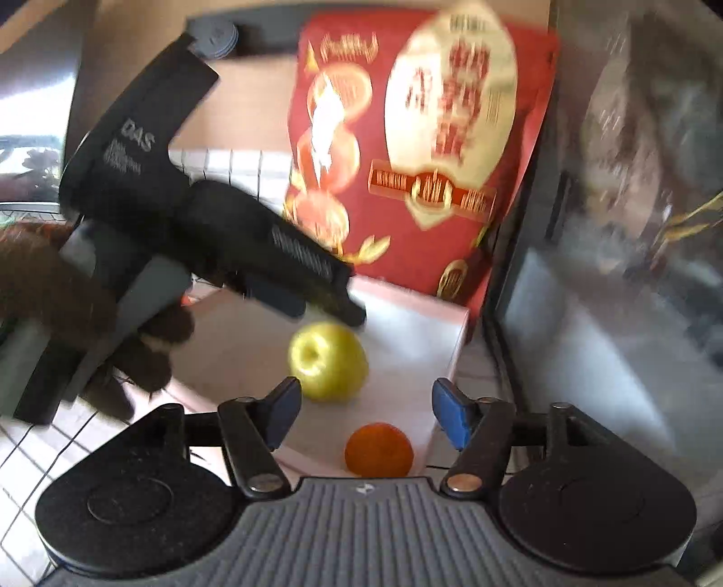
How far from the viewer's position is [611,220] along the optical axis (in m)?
0.243

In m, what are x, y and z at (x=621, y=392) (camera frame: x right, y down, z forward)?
(0.133, 0.046, 0.134)

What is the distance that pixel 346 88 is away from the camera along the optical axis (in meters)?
0.289

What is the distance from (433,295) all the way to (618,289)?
7.09 inches

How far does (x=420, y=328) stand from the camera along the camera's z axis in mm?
318

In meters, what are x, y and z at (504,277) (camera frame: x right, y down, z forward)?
(0.158, -0.031, 0.359)

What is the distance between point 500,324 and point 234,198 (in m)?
0.305

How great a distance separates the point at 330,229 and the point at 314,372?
0.172 metres

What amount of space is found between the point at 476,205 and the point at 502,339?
0.137m

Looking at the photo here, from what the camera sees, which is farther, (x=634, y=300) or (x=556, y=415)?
(x=634, y=300)

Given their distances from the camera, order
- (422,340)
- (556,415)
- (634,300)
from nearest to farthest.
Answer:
(556,415), (634,300), (422,340)

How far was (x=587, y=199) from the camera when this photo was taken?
0.282m

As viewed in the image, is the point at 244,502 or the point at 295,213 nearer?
the point at 244,502

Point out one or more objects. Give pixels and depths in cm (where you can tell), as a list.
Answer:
- small orange (378, 449)
- white box (406, 334): 32.4 cm

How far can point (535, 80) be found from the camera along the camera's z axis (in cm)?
23.4

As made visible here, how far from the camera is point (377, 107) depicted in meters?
0.283

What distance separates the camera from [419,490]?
5.5cm

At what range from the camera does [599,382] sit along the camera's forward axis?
15.7 cm
